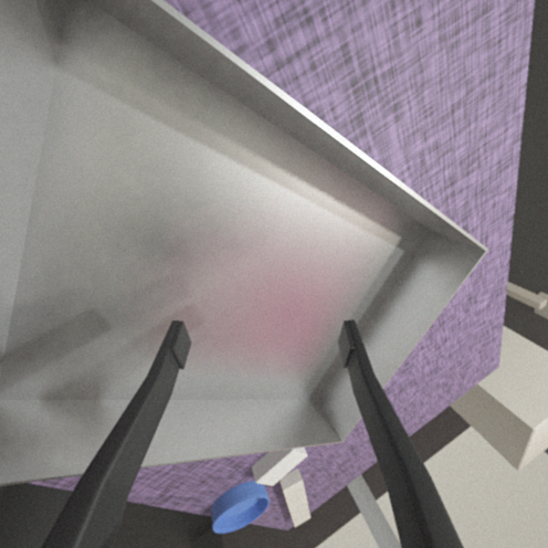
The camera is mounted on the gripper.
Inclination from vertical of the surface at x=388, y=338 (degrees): 0 deg
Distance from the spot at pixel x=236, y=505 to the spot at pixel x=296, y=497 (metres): 0.10 m
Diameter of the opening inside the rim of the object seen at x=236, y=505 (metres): 0.08 m
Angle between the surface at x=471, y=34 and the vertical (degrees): 90 deg
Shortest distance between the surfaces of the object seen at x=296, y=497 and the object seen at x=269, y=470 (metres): 0.05 m
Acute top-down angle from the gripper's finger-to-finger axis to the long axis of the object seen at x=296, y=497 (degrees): 81 deg
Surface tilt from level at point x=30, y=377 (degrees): 0 deg
